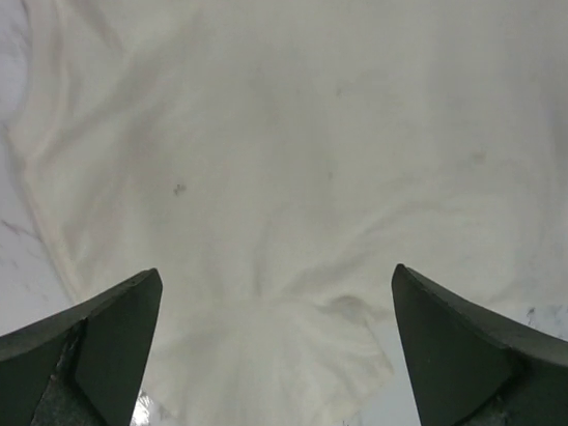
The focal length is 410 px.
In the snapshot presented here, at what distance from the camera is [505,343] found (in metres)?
0.079

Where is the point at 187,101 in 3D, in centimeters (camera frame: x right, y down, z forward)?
(-8.3, -9.5, 34.8)

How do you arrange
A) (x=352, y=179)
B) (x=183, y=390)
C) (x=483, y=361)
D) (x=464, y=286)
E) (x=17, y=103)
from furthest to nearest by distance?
(x=464, y=286) > (x=352, y=179) > (x=183, y=390) > (x=17, y=103) > (x=483, y=361)

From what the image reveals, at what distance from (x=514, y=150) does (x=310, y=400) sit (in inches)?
13.50

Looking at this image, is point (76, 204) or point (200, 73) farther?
point (200, 73)

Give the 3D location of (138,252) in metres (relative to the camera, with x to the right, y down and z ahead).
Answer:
(-0.121, 0.033, 0.335)

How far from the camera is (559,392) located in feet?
0.196

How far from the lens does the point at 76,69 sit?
32.4 centimetres

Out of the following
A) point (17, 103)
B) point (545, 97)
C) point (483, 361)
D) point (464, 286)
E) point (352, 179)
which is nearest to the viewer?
point (483, 361)

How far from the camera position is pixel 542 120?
46.1 cm

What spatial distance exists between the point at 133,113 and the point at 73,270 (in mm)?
136

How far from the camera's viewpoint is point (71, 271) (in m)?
0.320

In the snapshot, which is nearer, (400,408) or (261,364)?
(261,364)

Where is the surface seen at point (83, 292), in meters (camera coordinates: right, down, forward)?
(-0.162, 0.064, 0.322)

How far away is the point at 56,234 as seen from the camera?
0.317m

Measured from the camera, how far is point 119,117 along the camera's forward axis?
1.091 ft

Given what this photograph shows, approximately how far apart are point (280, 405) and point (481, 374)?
12.69 inches

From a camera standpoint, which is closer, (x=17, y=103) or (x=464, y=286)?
(x=17, y=103)

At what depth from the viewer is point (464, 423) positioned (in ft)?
0.297

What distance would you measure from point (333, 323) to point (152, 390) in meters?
0.171

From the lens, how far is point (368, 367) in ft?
1.294

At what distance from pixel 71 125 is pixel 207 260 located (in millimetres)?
155
